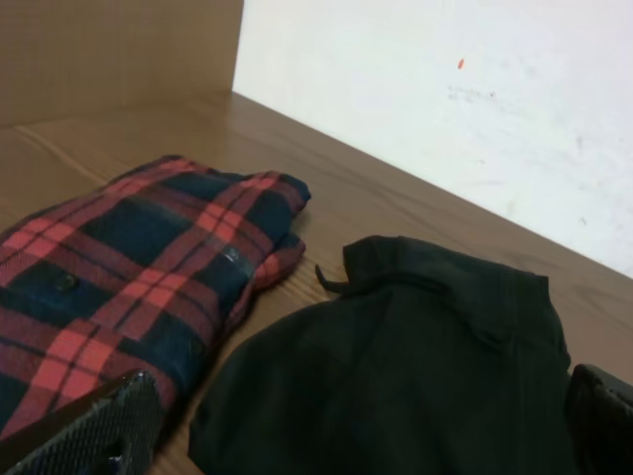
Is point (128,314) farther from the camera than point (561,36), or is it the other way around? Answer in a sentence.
The farther one is point (561,36).
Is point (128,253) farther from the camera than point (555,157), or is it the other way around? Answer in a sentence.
The farther one is point (555,157).
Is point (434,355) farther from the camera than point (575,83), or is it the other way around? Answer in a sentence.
The farther one is point (575,83).
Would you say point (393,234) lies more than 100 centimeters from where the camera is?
nope
